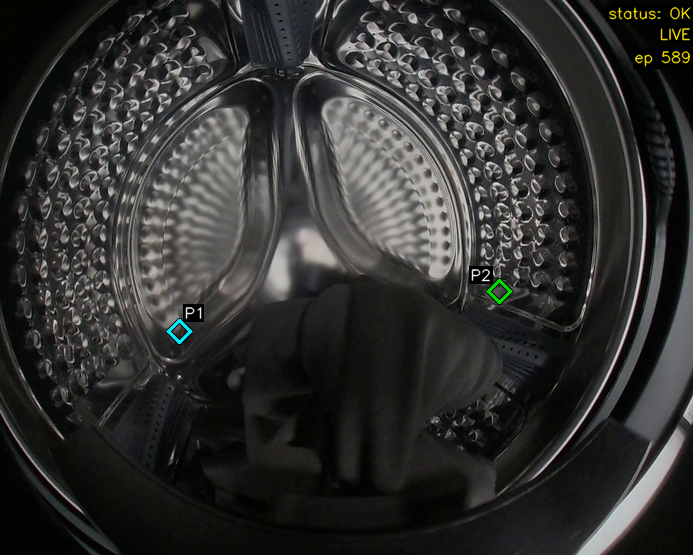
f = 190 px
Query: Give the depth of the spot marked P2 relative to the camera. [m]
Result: 0.220 metres
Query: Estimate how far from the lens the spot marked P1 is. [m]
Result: 0.178 metres
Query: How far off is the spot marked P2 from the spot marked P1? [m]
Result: 0.427 metres
